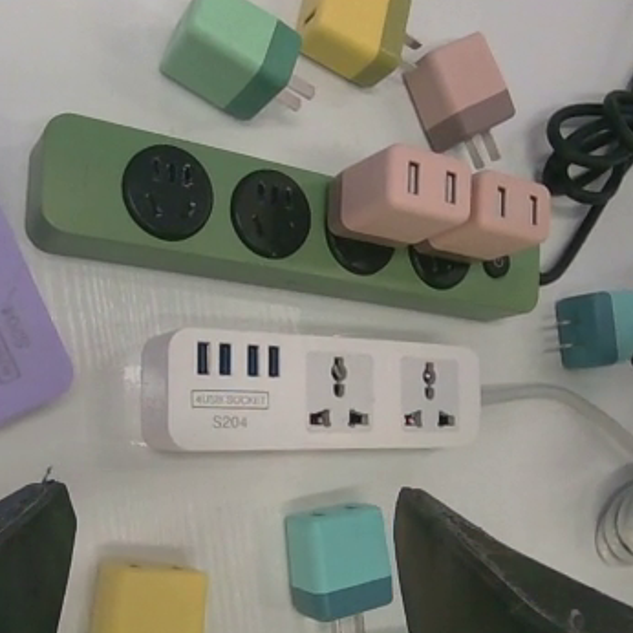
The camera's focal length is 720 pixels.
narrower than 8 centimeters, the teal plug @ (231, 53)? Yes.
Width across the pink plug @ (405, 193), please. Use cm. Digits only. 5.5
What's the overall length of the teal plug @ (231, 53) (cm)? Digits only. 6.0
